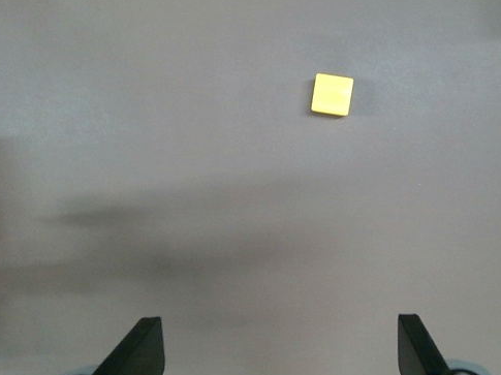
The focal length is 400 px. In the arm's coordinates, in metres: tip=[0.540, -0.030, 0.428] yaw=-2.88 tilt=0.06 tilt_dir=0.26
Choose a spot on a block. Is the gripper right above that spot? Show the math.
Block: pixel (331, 95)
Going straight down, the gripper lands at: (313, 184)
Offset right in the image ≈ 0.026 m
Offset up in the image ≈ 0.124 m
Image right, in the arm's axes = (cos(yaw), sin(yaw)) = (cos(-2.88), sin(-2.88)) = (-0.966, -0.259)
Image up, in the arm's axes = (-sin(yaw), cos(yaw)) = (0.259, -0.966)
Move = offset right × image right + offset up × image up = 0.026 × (-0.966, -0.259) + 0.124 × (0.259, -0.966) = (0.007, -0.127) m
Target = tip + move = (0.540, -0.030) + (0.007, -0.127) = (0.547, -0.157) m
Distance to move = √(0.007² + (-0.127)²) = 0.127 m
Lined up (within 0.02 m)? 0.127 ≥ 0.02, so no
